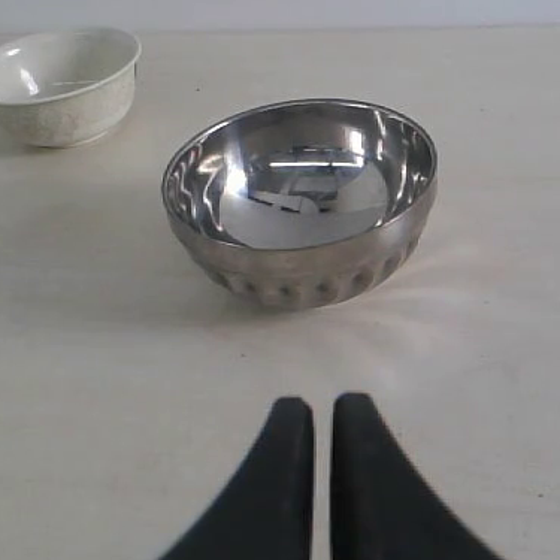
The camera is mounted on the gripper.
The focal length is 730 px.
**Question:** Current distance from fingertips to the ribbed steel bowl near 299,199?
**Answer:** 27.0 cm

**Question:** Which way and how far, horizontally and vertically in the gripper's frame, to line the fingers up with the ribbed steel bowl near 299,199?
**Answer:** left 0.9 cm, down 3.6 cm

